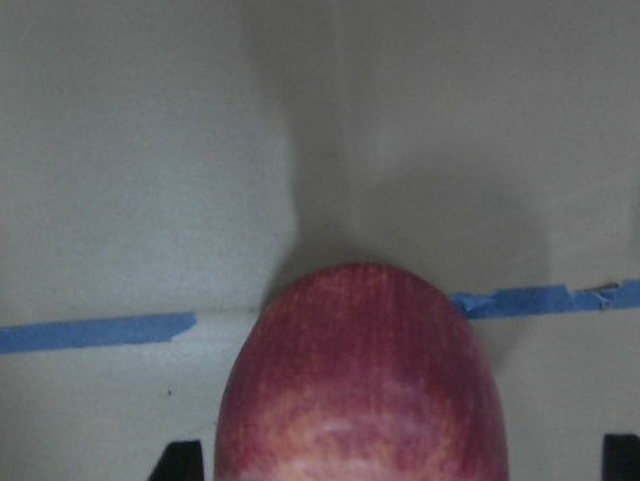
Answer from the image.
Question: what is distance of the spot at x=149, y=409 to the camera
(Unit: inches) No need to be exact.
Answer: 8in.

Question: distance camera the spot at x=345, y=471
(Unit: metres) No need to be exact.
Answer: 0.14m.

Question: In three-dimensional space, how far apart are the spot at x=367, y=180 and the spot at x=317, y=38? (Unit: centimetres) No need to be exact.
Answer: 4cm.

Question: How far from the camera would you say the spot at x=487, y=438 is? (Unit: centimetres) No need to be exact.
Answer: 15cm.

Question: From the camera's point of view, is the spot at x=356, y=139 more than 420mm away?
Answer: Nope.

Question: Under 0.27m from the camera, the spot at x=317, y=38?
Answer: Yep.

